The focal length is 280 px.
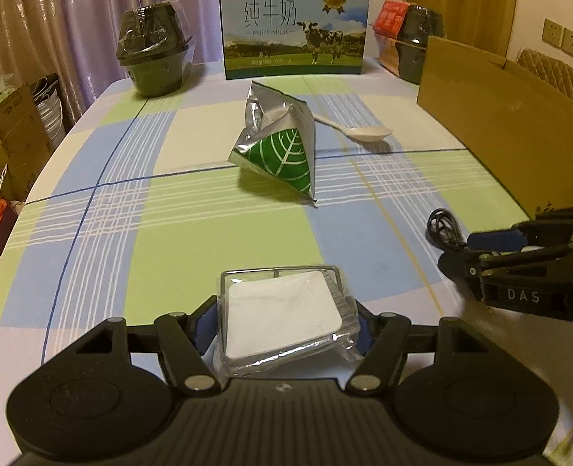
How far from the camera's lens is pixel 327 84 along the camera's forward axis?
449mm

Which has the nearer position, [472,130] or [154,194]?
[154,194]

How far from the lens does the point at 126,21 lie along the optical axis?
30.6 cm

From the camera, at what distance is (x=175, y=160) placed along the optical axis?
11.48 inches

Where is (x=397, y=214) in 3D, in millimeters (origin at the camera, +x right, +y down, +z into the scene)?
(97, -16, 236)

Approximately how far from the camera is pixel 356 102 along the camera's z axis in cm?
39.8

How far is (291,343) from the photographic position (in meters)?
0.117

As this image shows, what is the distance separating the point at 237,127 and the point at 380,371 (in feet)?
1.086

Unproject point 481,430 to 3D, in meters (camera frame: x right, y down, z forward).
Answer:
(0.040, 0.040, 0.036)

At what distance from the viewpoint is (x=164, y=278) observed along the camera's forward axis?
0.627ft

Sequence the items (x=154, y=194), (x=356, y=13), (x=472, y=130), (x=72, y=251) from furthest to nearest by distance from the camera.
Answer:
(x=356, y=13), (x=472, y=130), (x=154, y=194), (x=72, y=251)

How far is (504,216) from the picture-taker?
0.237 meters

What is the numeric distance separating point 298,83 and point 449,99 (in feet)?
0.840

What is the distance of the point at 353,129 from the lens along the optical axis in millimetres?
318

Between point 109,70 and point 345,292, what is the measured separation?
156.3cm

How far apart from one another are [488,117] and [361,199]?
0.217 meters

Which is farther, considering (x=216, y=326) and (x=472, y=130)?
(x=472, y=130)

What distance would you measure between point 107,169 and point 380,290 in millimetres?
316

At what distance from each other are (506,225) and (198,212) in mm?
305

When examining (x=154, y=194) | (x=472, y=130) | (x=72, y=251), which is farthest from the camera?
(x=472, y=130)

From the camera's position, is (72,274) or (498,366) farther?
(72,274)

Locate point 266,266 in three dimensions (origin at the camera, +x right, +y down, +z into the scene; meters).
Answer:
(-0.014, 0.023, 0.201)

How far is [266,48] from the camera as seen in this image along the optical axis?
0.430m
